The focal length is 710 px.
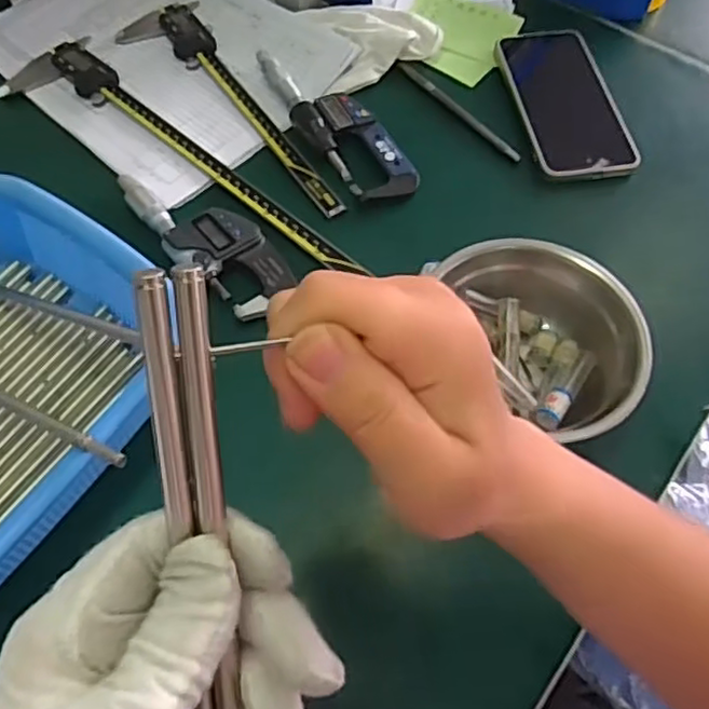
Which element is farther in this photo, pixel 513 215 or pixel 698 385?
pixel 513 215

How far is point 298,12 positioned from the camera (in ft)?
1.891

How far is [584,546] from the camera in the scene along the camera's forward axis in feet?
0.832

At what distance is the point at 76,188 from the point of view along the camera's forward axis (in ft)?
1.721

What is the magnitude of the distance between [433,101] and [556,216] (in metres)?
0.139

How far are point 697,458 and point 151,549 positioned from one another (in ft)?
2.315

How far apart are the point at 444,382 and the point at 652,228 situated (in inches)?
14.37

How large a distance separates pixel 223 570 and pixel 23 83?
51.1cm

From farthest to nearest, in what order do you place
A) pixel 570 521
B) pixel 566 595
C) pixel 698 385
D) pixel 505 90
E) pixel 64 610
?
pixel 505 90, pixel 698 385, pixel 566 595, pixel 570 521, pixel 64 610

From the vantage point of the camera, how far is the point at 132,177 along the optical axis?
1.670 feet

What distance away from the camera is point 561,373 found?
0.438m

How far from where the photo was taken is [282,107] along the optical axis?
53.8 cm

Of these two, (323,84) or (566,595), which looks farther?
(323,84)

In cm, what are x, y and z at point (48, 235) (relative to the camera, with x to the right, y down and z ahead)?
(-19.6, -7.6, 43.5)

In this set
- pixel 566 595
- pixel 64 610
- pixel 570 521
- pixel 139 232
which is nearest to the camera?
pixel 64 610

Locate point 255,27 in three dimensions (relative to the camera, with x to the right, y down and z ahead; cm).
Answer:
(-8.5, -28.2, 57.8)

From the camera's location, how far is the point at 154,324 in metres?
0.173

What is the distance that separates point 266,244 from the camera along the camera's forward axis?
1.580 ft

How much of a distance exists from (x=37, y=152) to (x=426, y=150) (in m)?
0.306

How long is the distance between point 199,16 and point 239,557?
1.759 ft

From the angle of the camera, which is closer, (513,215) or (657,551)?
(657,551)

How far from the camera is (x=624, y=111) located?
21.48 inches

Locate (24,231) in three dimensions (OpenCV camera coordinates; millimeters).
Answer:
(-217, -81, 446)
